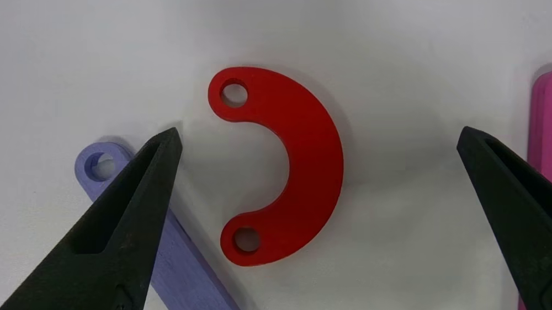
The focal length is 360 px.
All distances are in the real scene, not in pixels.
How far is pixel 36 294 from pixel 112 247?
0.048 ft

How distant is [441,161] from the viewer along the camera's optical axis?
0.417 feet

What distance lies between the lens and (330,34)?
0.130 meters

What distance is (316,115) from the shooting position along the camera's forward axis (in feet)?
0.401

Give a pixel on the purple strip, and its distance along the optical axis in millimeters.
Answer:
(178, 272), 122 millimeters

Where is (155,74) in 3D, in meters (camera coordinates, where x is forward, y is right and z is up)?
(0.133, -0.044, 0.030)

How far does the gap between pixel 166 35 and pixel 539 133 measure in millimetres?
139

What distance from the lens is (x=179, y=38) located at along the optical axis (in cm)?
13.3

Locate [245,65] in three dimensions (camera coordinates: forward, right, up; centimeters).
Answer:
(13.1, -1.1, 3.3)

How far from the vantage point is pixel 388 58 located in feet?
0.422

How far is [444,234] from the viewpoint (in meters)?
0.127

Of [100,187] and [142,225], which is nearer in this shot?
[142,225]

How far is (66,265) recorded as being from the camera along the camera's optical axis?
72 millimetres

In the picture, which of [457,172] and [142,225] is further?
[457,172]

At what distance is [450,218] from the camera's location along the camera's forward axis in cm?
12.7

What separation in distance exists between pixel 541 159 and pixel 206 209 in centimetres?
12.0

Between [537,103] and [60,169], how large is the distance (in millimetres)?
175
